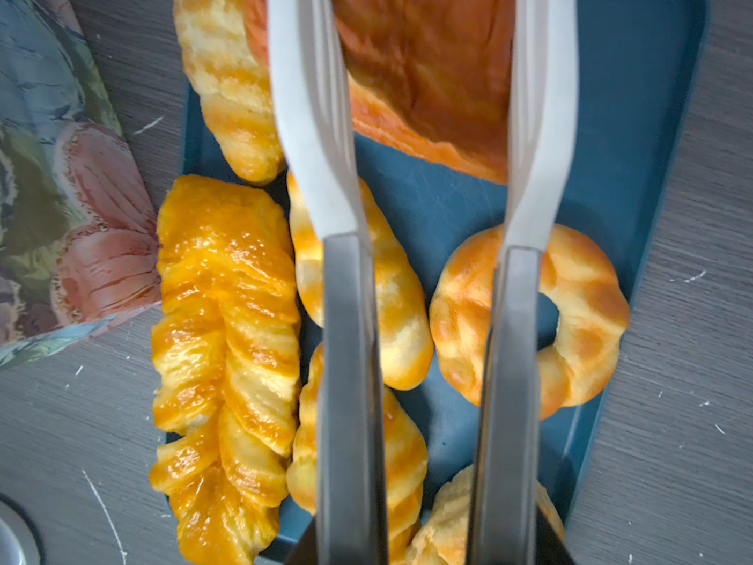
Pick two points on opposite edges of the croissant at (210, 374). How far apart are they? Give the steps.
Actual span ≈ 8.3 cm
Opposite edges: (160, 373), (299, 376)
Span in pixels = √((299 - 160)² + (376 - 373)²) = 139 px
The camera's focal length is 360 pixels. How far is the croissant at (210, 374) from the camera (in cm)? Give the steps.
Distance = focal length · actual span / span in pixels = 360 · 8.3 / 139 = 21.5 cm
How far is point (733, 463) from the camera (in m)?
0.218
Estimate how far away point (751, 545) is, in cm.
22.4
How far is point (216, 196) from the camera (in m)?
0.187
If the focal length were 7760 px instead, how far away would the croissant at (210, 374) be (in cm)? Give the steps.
Distance = focal length · actual span / span in pixels = 7760 · 8.3 / 139 = 463.4 cm
